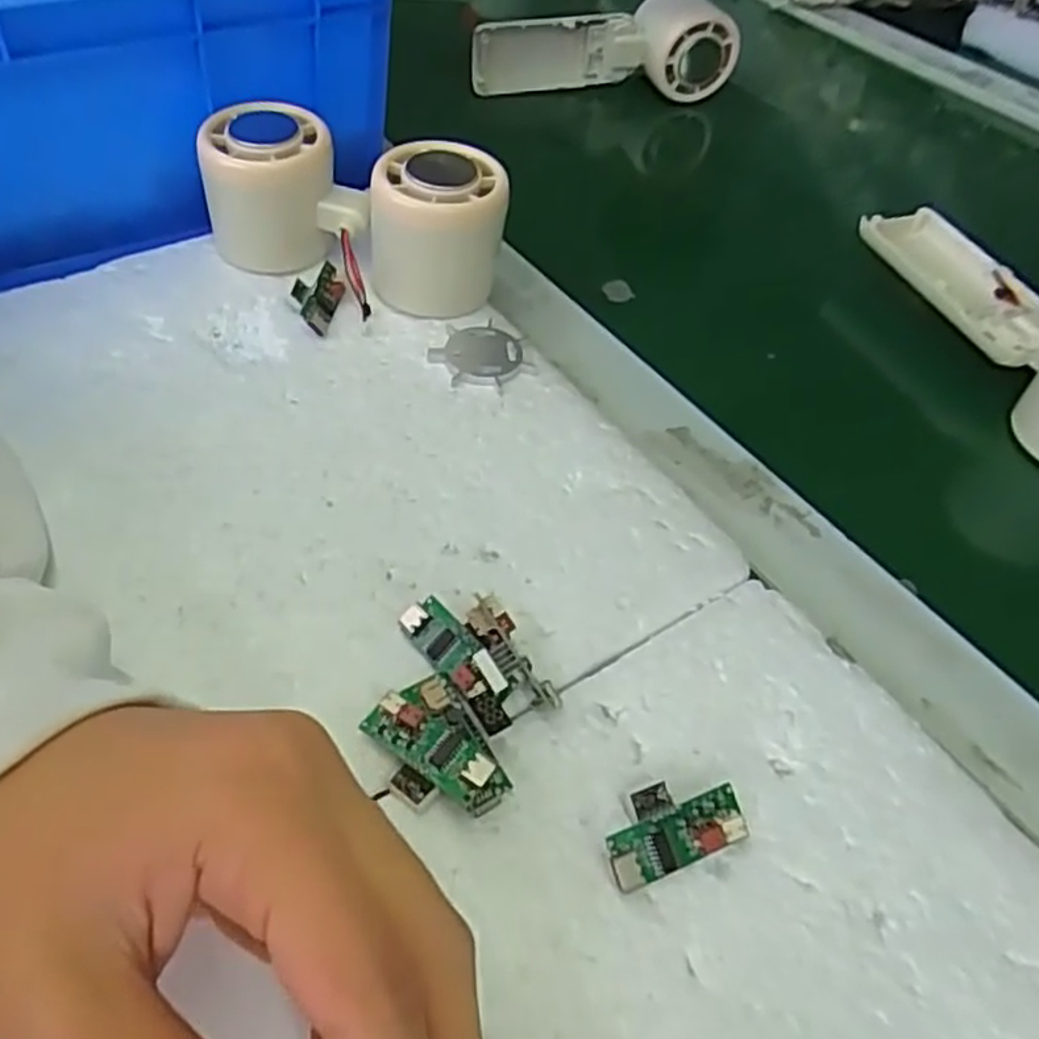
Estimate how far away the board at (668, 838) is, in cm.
22.4
